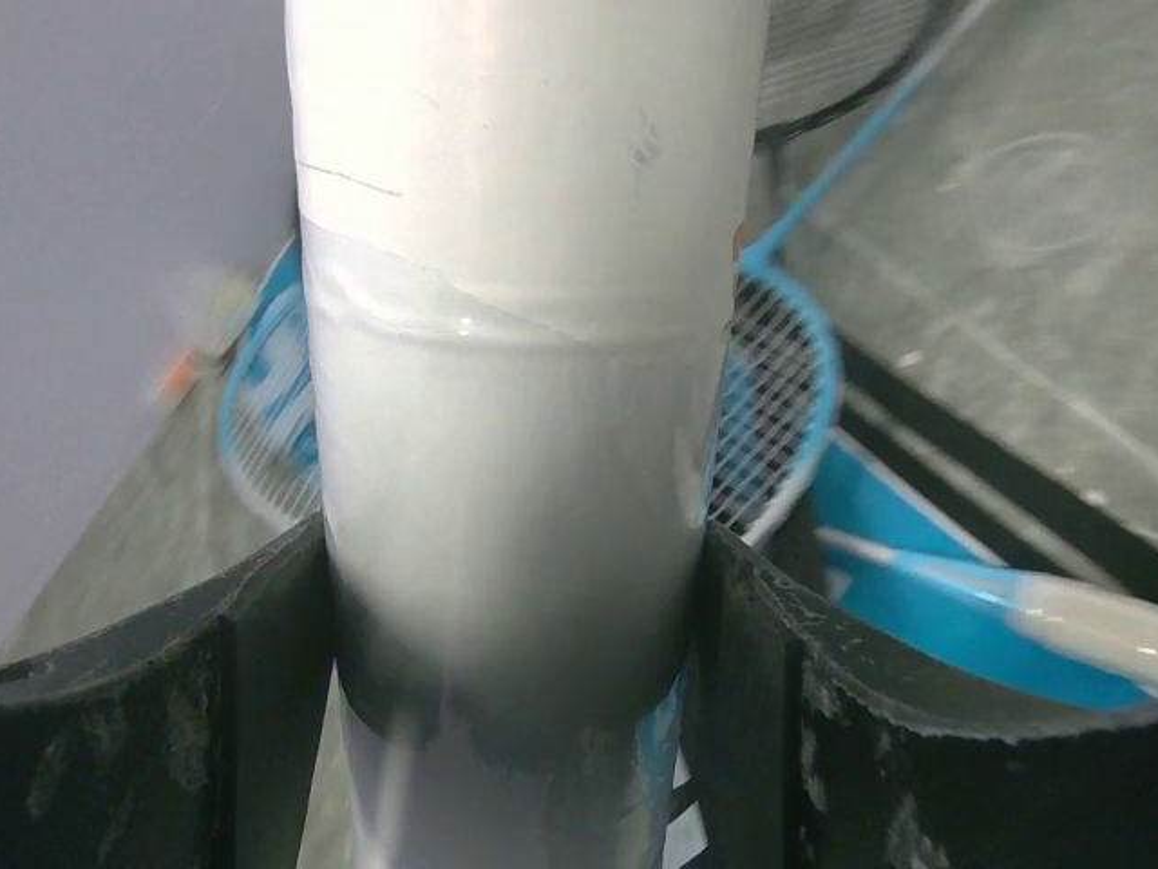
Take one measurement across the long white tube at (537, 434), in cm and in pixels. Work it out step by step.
Real size ≈ 5.3 cm
Endpoints: (319, 434), (710, 434)
Apparent size = 710 - 319 = 391 px
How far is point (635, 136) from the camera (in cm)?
8.4
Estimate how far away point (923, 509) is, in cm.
31.8
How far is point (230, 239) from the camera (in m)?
0.603
